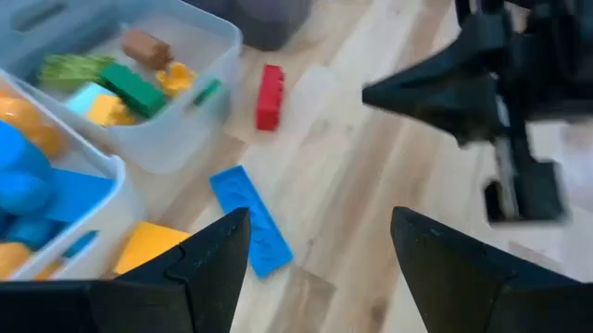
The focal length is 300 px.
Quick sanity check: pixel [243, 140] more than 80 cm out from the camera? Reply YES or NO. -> NO.
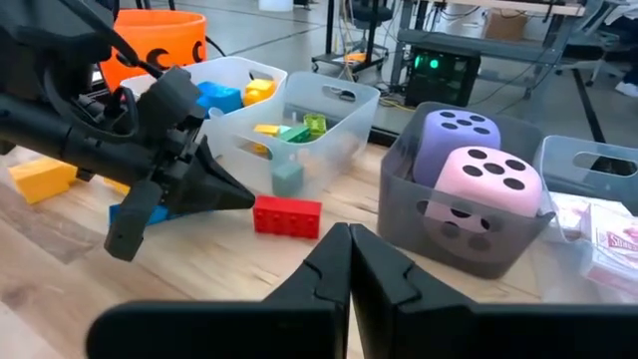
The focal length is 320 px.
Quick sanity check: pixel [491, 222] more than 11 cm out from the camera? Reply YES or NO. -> YES.
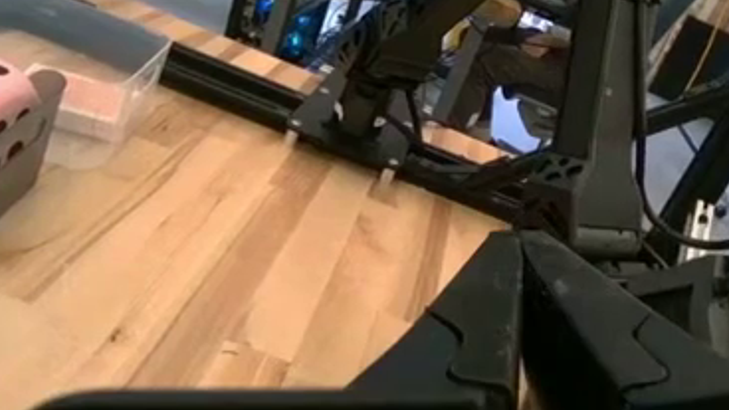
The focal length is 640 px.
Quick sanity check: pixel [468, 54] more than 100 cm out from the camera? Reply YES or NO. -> YES.
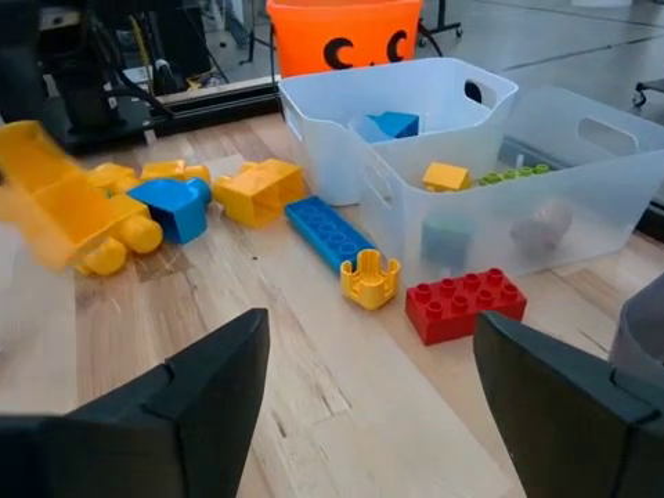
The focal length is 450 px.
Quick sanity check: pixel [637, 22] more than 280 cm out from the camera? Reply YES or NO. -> YES.
